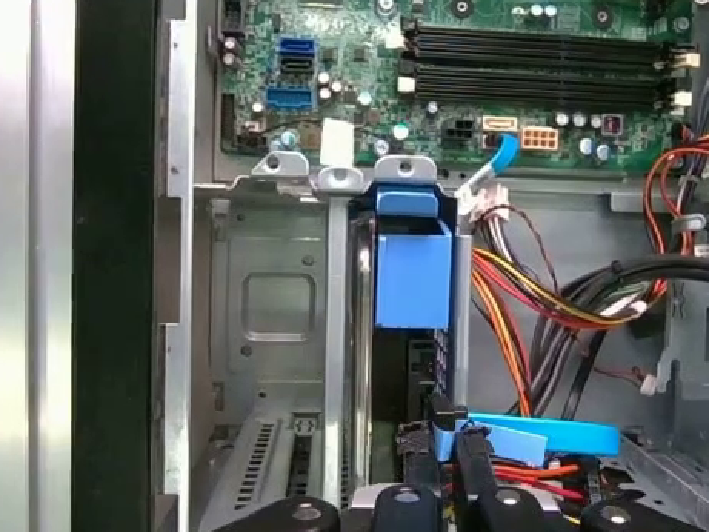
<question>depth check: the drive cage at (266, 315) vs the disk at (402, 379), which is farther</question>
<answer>The drive cage.</answer>
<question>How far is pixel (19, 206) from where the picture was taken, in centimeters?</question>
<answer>About 32.1cm.</answer>
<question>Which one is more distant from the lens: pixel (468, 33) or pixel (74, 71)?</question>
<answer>Pixel (468, 33).</answer>
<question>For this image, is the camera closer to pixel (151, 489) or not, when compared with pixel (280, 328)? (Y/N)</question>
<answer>Y.</answer>
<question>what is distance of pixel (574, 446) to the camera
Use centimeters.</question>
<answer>About 21.0cm.</answer>
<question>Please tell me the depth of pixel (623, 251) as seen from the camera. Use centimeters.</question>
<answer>About 32.7cm.</answer>
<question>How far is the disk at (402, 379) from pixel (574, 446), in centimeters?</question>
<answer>About 7.7cm.</answer>
